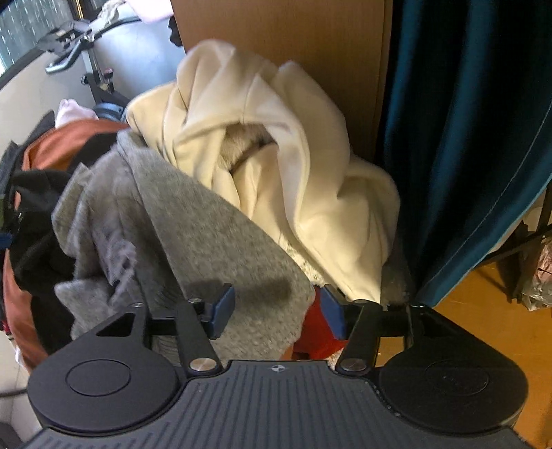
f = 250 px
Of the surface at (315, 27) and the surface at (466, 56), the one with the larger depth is the surface at (315, 27).
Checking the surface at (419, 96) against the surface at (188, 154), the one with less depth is the surface at (188, 154).
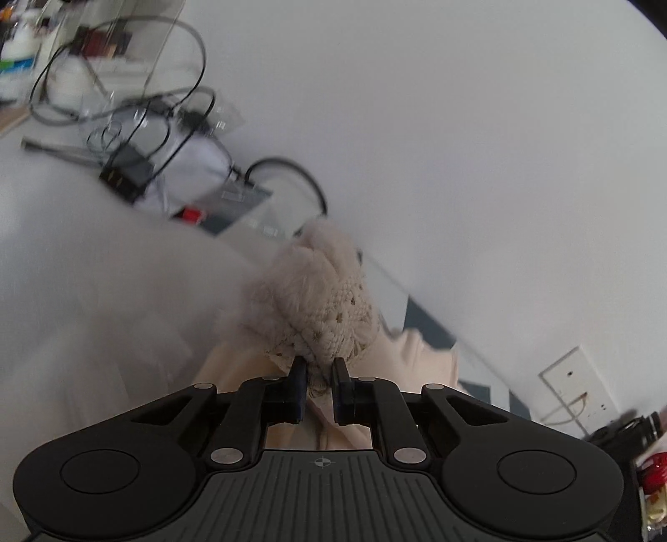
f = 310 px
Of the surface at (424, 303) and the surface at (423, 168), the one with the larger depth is the surface at (424, 303).
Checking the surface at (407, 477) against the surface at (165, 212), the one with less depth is the surface at (407, 477).
